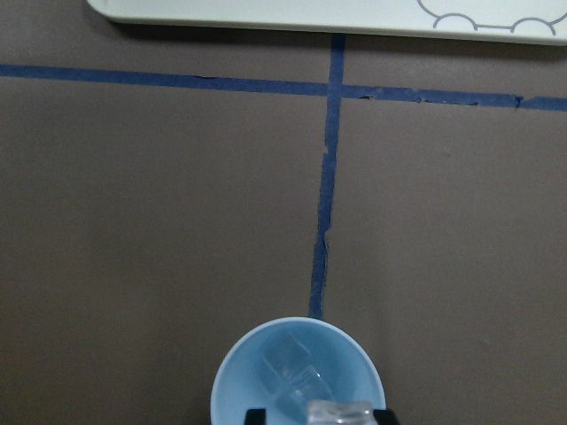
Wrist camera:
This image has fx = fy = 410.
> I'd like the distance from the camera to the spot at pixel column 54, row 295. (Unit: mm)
279
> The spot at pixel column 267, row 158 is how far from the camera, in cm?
28.6
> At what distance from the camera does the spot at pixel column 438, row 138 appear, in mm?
282
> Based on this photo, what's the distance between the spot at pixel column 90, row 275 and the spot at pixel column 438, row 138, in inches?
10.1
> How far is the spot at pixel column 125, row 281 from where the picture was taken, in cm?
27.8
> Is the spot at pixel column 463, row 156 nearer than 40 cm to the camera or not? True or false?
true
